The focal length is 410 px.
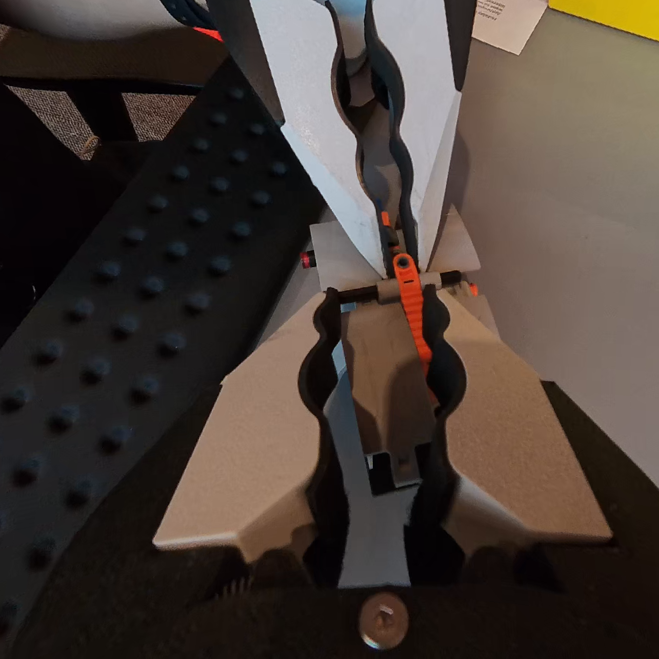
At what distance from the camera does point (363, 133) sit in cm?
26.3

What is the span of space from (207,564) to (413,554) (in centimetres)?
13.3

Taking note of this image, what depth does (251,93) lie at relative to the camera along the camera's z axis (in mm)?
257

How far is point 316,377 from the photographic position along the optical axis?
10.2 cm

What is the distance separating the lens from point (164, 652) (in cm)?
5.1

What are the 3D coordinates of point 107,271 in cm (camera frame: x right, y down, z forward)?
(-10.2, -2.8, 21.6)

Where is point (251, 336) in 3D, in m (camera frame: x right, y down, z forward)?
(-0.035, 0.003, 0.208)

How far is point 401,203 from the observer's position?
15.4 centimetres

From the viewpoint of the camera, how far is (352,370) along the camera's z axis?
0.138 m

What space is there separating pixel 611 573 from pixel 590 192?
0.245 metres

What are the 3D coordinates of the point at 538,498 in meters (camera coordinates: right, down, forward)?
(0.035, 0.028, 0.064)

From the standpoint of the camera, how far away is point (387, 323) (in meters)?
0.145

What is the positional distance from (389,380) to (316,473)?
65 mm

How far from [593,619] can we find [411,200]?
0.421ft

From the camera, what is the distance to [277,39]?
0.466ft

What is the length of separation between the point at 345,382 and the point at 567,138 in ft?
0.701

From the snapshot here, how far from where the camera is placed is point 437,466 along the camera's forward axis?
0.075 meters
